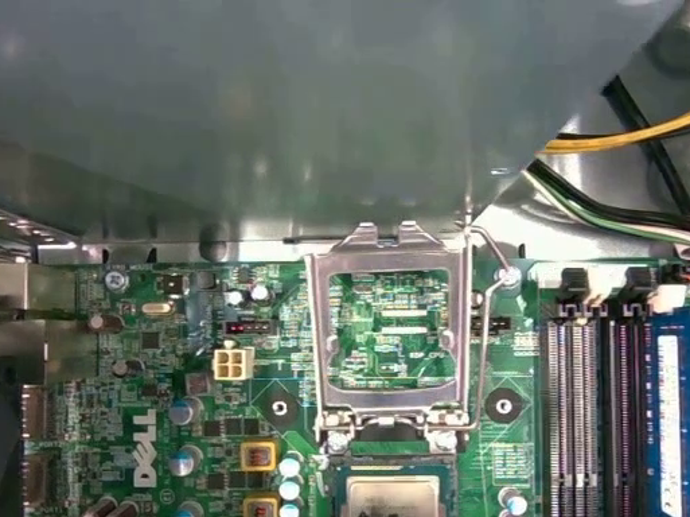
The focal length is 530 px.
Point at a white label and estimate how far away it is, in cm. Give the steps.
Pixel: (669, 343)
Edge pixels: (667, 335), (672, 516)
Span in pixels = √((672 − 667)² + (516 − 335)²) = 181 px
Physical span ≈ 5.4 cm
Depth = focal length × physical span ÷ span in pixels = 530 × 5.4 ÷ 181 = 15.8 cm
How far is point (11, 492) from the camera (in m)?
0.129
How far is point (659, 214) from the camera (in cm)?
17.8
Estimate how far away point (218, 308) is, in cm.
18.1
